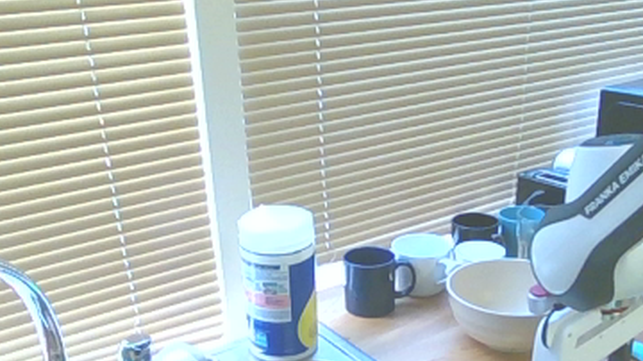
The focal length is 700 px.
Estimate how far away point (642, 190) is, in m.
0.536
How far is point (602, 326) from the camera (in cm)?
78.3
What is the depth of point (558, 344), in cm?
73.7
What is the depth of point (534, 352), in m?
0.762
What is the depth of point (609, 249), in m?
0.577
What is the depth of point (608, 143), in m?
0.697
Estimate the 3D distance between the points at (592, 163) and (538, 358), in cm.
21.3
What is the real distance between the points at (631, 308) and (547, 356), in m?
0.142
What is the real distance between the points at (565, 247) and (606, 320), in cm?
21.5
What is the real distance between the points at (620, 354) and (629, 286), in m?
0.253
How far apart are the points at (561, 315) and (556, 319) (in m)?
0.009
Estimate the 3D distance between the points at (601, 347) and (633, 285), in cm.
18.8
